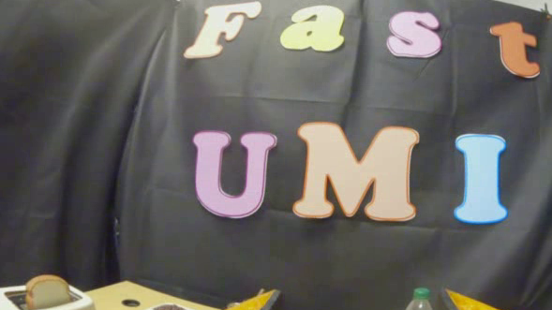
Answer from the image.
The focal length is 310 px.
Could you check if the spot at pixel (420, 69) is closer to the camera than 200 cm?
yes

Tell me which of the spot at pixel (513, 272) and the spot at pixel (467, 58) is more distant from the lens. Tell me briefly.
The spot at pixel (467, 58) is the more distant one.

How far is the spot at pixel (467, 58) away from the spot at pixel (513, 272)? Tell me briefly.
Around 83.6 cm.

